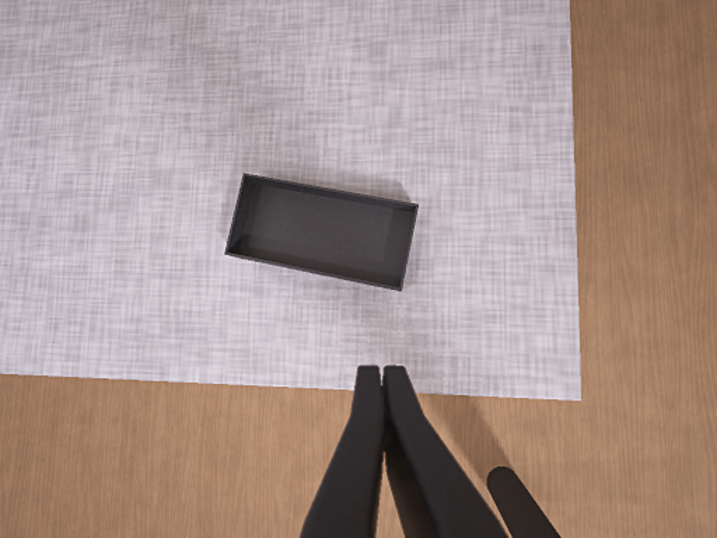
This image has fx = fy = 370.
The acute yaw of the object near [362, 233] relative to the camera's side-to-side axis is 12°.
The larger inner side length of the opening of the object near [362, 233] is 171 mm.
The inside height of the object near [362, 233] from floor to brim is 25 mm.
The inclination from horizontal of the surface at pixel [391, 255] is 0°.
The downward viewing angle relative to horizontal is 82°.
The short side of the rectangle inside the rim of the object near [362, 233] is 78 mm.
